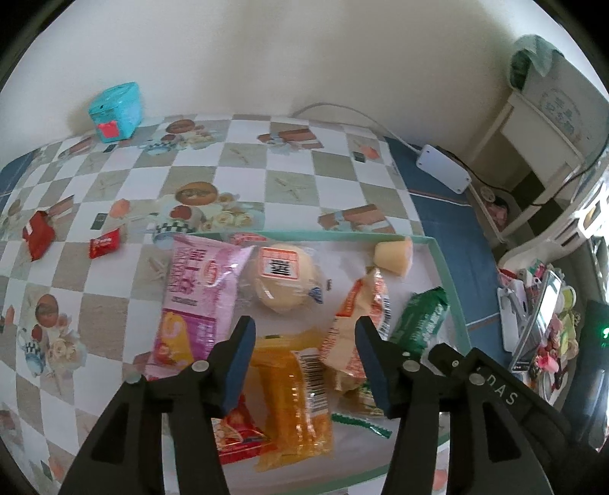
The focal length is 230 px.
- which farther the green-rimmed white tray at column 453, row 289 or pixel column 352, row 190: Pixel column 352, row 190.
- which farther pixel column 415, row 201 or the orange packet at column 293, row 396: Pixel column 415, row 201.
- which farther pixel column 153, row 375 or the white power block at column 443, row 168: The white power block at column 443, row 168.
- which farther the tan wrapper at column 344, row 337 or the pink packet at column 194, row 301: The tan wrapper.
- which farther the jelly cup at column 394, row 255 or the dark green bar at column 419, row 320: The jelly cup.
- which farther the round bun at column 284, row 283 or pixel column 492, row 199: Pixel column 492, row 199.
